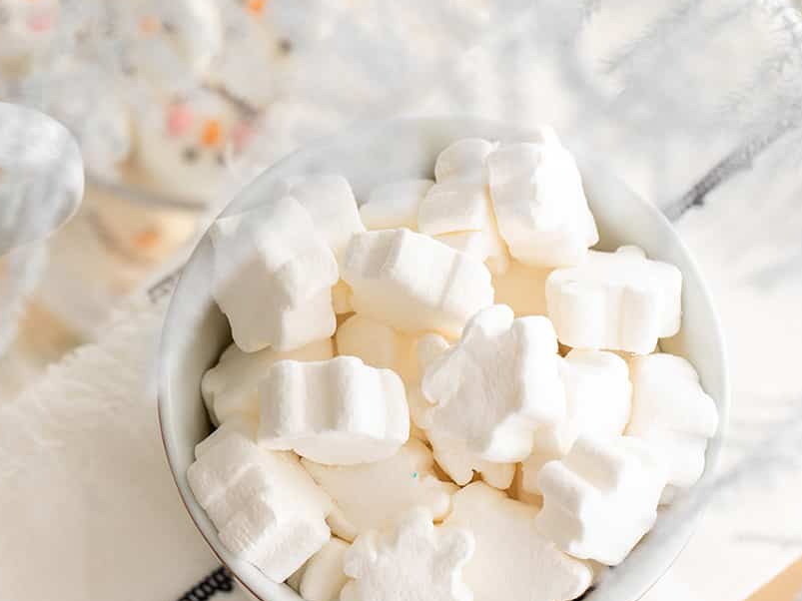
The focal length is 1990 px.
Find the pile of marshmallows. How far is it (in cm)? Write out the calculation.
Pixel: (442, 395)
Opposite edges: (200, 443), (689, 362)
Span in pixels = √((689 - 200)² + (443 - 362)²) = 496 px
Actual span ≈ 9.9 cm
Depth = focal length × actual span / span in pixels = 1990 × 9.9 / 496 = 39.7 cm
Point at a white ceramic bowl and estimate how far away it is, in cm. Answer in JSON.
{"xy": [211, 335], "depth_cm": 42.4}
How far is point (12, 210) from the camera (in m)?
0.367
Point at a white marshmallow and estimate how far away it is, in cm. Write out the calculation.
Pixel: (493, 392)
Opposite edges: (451, 477), (534, 317)
Span in pixels = √((534 - 451)² + (477 - 317)²) = 180 px
Actual span ≈ 3.5 cm
Depth = focal length × actual span / span in pixels = 1990 × 3.5 / 180 = 38.7 cm
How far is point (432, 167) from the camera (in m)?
0.429
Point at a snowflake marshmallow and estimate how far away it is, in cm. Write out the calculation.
Pixel: (334, 410)
Opposite edges: (261, 402), (408, 419)
Span in pixels = √((408 - 261)² + (419 - 402)²) = 148 px
Actual span ≈ 2.9 cm
Depth = focal length × actual span / span in pixels = 1990 × 2.9 / 148 = 39.0 cm
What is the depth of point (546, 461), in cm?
39.3
